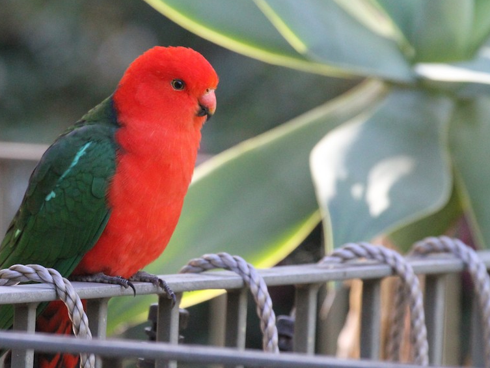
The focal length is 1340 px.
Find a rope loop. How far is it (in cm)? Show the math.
Pixel: (252, 288)
Edge pixels: (211, 254), (278, 351)
Size in the image = √((278 - 211)² + (351 - 254)²) = 118 px
True size ≈ 11.2 cm
Depth = focal length × true size / size in the image = 1340 × 11.2 / 118 = 127.2 cm
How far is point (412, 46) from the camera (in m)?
1.73
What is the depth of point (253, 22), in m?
1.73
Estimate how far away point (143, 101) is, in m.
1.51
